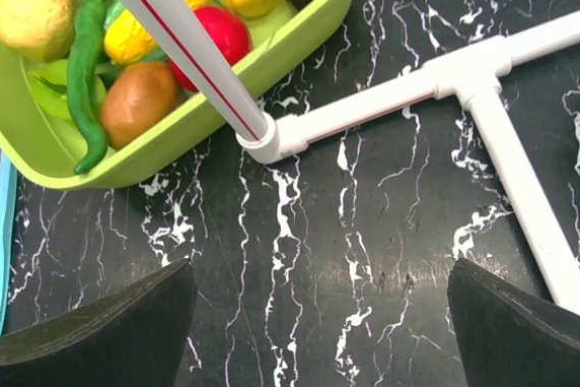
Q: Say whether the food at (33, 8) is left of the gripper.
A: Yes.
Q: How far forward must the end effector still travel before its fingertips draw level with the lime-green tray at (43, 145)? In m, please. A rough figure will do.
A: About 0.22 m.
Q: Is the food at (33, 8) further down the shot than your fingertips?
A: No.
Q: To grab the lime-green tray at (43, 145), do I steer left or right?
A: Left.
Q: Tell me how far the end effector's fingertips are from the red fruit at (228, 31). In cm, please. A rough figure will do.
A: About 29 cm.
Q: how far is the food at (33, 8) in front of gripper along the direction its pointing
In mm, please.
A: About 334 mm.
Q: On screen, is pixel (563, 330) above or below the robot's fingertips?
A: Below.
